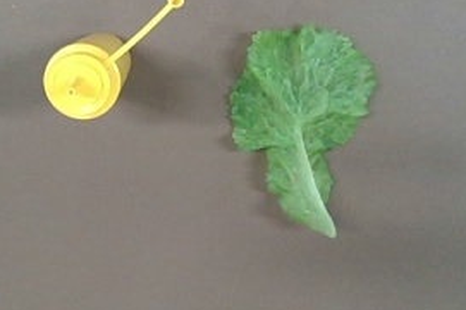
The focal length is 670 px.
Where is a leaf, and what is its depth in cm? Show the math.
Location: (301, 93)
Edges: (275, 195), (319, 28)
Apparent size = sqrt((319 - 275)**2 + (195 - 28)**2) = 173 px
Actual size ~ 14.0 cm
Distance = focal length * actual size / apparent size = 670 * 14.0 / 173 = 54.2 cm
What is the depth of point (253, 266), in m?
0.588
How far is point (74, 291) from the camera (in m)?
0.592
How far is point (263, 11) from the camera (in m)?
0.544
